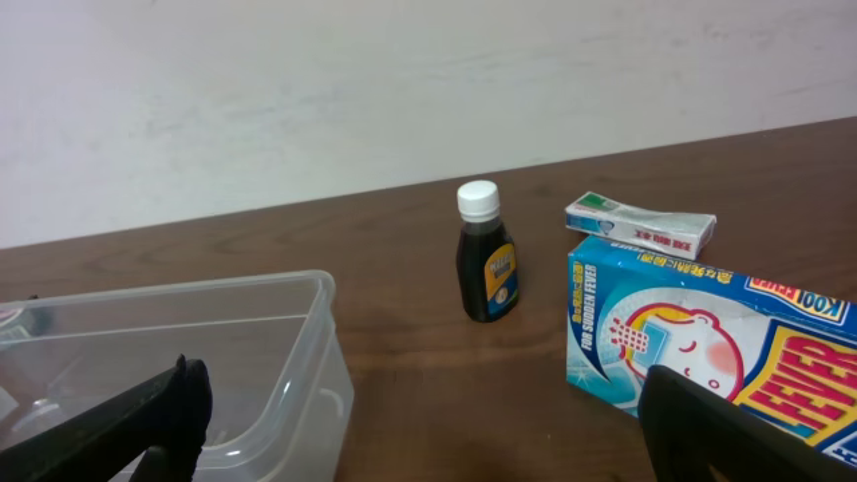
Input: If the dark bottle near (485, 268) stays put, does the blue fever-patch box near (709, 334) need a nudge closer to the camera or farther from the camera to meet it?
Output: farther
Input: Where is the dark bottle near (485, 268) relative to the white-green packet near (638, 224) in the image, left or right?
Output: left
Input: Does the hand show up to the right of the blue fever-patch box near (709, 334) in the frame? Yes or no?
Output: no
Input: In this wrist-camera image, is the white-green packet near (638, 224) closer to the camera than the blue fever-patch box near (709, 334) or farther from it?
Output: farther
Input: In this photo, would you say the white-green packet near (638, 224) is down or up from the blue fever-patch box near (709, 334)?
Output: up
